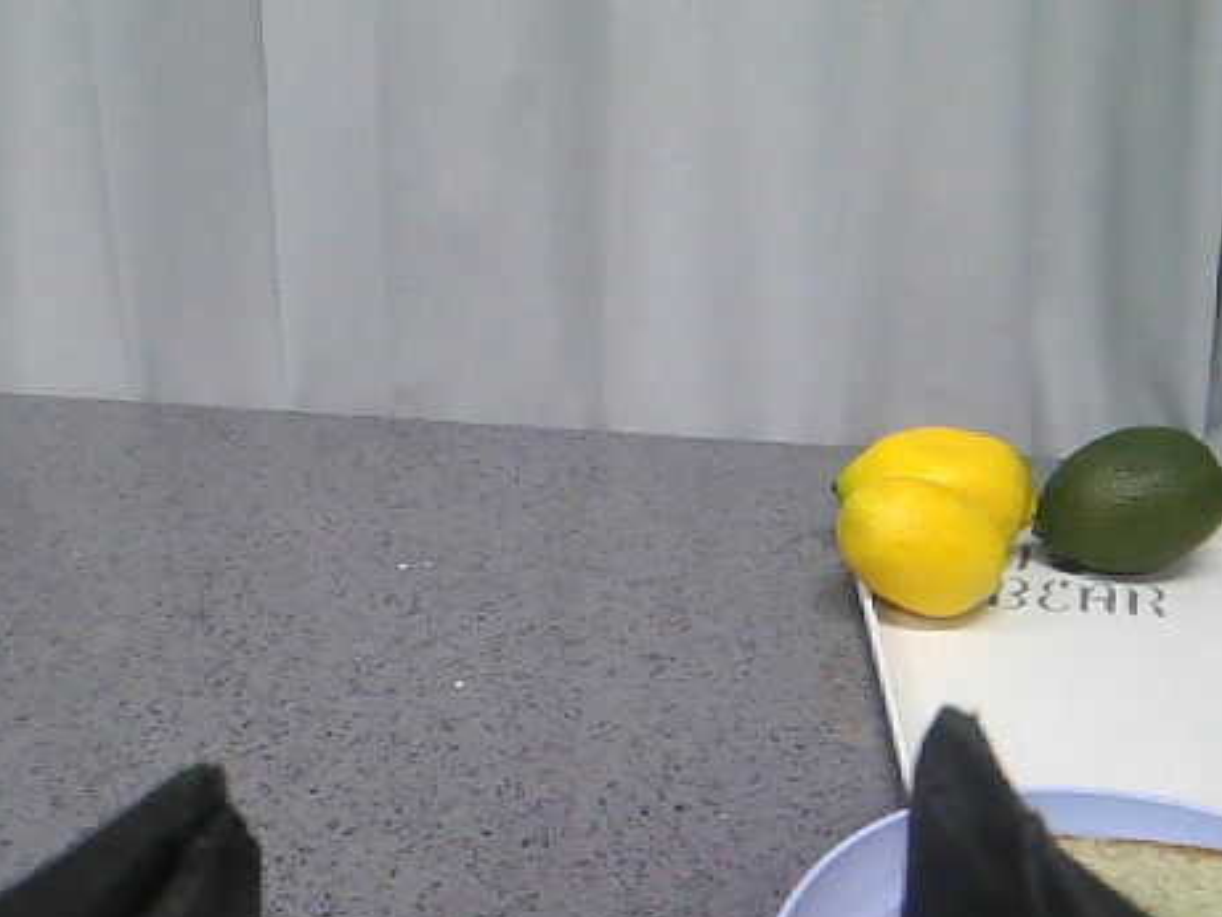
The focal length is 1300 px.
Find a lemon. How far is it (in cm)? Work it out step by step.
Pixel: (921, 544)
Edge pixels: (841, 505), (997, 584)
Size in the image = √((997 − 841)² + (584 − 505)²) = 175 px
Actual size ≈ 7.4 cm
Depth = focal length × actual size / size in the image = 1300 × 7.4 / 175 = 55.0 cm
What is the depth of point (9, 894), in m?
0.084
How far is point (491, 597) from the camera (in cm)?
58.3
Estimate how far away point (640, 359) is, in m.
0.748
